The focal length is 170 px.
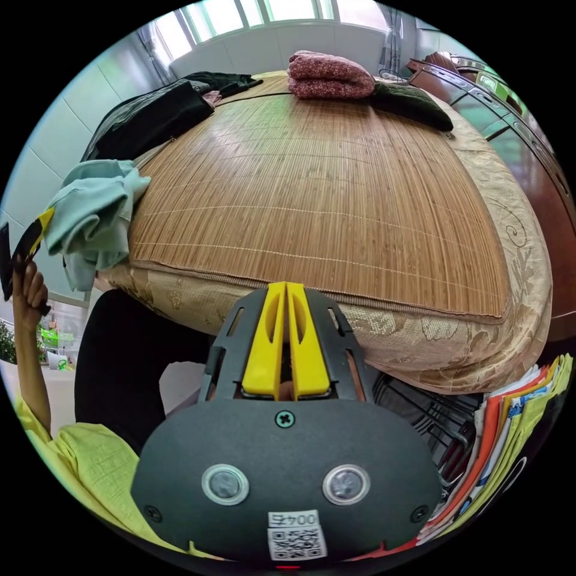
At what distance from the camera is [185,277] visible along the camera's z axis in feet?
0.692

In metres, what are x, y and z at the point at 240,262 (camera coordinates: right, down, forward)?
(-0.057, -0.036, 0.202)

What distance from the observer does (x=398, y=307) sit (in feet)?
0.542

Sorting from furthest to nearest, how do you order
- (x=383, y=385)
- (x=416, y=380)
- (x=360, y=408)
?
(x=383, y=385) > (x=416, y=380) > (x=360, y=408)

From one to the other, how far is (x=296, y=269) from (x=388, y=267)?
112 millimetres

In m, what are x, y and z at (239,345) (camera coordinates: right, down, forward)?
(-0.022, 0.025, 0.074)

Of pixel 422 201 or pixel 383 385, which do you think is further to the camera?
pixel 383 385

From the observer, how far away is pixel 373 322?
0.169 metres

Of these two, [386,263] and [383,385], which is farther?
[383,385]

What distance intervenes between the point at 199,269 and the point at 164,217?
6.26 inches

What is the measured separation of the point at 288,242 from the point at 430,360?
258 mm

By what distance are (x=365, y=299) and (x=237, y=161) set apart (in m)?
0.324

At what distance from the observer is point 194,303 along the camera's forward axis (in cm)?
21.4

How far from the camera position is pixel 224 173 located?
9.78 inches

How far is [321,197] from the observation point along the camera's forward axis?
0.213 m

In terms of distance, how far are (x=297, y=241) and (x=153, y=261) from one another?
0.778ft

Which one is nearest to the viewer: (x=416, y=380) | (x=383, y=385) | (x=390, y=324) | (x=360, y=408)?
(x=360, y=408)

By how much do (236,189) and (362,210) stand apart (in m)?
0.195

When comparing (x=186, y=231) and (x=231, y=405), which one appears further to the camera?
(x=186, y=231)

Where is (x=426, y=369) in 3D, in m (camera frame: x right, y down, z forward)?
(0.224, 0.125, 0.194)

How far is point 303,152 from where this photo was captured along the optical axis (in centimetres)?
24.2

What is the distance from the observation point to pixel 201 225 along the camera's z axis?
22.3cm

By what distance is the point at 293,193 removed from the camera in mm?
220
